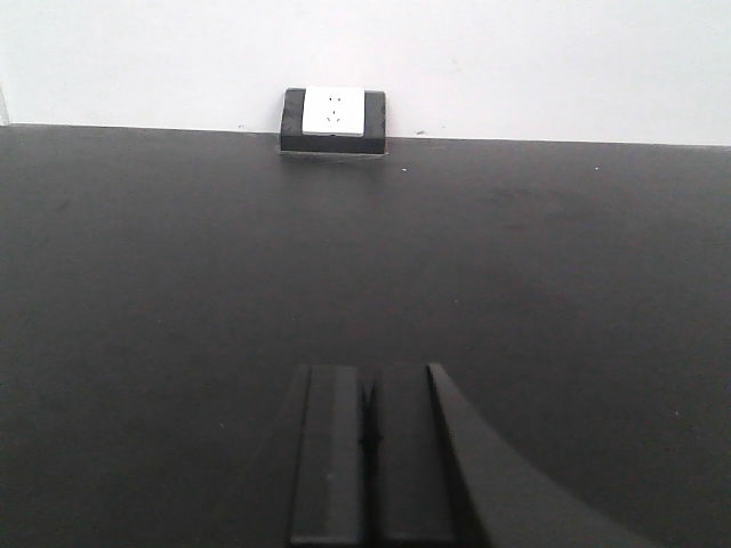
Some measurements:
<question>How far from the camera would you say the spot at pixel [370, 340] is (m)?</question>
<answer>It's 0.409 meters away.</answer>
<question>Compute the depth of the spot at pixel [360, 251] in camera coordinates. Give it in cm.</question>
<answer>Roughly 52.8 centimeters.</answer>
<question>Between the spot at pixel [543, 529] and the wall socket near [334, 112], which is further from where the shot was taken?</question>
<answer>I'd go with the wall socket near [334, 112].</answer>
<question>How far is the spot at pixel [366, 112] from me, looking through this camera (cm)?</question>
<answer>It's 79.5 centimeters away.</answer>
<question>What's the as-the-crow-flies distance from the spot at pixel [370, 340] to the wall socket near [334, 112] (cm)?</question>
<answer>I'd say 46.9 centimeters.</answer>
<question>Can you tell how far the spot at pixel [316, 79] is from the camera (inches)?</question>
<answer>I'd say 32.6 inches.</answer>
